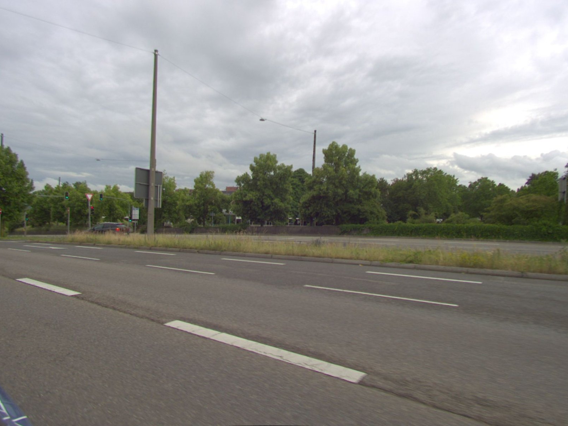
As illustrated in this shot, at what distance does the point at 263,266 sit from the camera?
39.9 ft

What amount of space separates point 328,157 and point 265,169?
29.3 feet

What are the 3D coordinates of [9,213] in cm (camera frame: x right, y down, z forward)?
(-2940, 1, 3694)

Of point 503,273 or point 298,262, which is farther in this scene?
point 298,262

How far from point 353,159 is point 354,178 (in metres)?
2.55

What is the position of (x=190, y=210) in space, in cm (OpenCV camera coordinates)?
(-1298, -38, 4848)

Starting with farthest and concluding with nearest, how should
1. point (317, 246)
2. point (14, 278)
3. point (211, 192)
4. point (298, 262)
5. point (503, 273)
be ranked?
point (211, 192) → point (317, 246) → point (298, 262) → point (503, 273) → point (14, 278)

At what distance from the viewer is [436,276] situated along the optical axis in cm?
1061

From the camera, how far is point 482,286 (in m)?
8.78

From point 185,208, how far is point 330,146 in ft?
74.5

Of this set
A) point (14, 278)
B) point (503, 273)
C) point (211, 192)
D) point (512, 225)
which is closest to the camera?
point (14, 278)

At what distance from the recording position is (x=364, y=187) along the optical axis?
3622cm

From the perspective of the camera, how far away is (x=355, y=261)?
13.3m

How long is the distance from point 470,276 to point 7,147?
4576cm

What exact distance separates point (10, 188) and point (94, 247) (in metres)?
24.1

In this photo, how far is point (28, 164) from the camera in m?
38.1

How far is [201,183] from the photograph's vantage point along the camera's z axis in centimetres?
4962

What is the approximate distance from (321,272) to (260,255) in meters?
5.05

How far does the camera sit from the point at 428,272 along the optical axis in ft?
38.1

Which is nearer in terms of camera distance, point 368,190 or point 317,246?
point 317,246

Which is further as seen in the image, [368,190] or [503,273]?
[368,190]

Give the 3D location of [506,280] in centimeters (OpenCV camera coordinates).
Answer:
(628, 184, 1022)

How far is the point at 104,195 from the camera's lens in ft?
207
